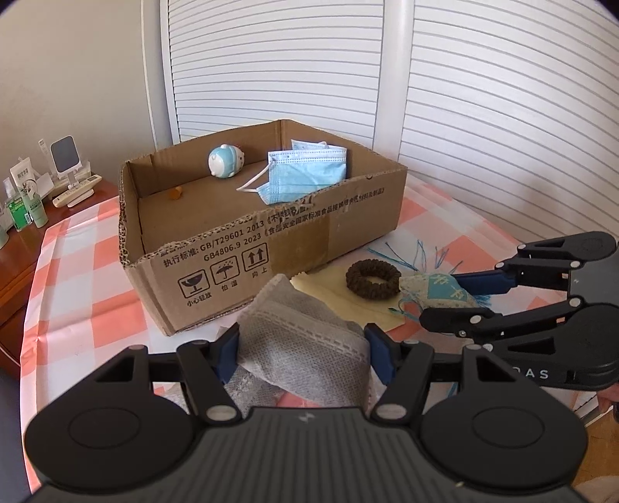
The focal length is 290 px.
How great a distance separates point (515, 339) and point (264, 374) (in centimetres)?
12.4

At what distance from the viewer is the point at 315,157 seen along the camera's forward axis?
0.993 ft

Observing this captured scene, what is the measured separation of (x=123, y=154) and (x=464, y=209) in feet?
3.223

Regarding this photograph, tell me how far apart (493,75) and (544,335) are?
405 millimetres

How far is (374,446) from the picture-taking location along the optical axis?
4.8 centimetres

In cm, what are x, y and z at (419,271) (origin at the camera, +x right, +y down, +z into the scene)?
(10.7, 1.1, 26.0)

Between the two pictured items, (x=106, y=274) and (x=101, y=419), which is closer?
(x=101, y=419)

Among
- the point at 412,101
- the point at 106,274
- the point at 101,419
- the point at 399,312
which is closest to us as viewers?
the point at 101,419

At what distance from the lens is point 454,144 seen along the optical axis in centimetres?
40.5

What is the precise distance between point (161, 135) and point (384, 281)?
96.7cm

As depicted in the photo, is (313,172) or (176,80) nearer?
(313,172)

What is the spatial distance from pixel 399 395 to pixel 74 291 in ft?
1.034

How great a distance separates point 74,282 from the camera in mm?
241

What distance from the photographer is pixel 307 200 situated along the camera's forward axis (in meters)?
0.205

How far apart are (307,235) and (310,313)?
0.096 meters

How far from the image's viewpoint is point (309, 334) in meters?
0.129

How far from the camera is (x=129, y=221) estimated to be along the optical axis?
8.61 inches

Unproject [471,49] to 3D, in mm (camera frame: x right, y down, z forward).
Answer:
(246, -317, 295)

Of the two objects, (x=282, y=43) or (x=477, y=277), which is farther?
(x=282, y=43)

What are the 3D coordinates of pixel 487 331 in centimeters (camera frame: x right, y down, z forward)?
(9.9, 3.9, 13.3)

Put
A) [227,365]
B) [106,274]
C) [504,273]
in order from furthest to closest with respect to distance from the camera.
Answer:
[106,274] → [504,273] → [227,365]

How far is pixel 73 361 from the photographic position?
0.173 metres

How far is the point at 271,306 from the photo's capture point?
0.140 metres
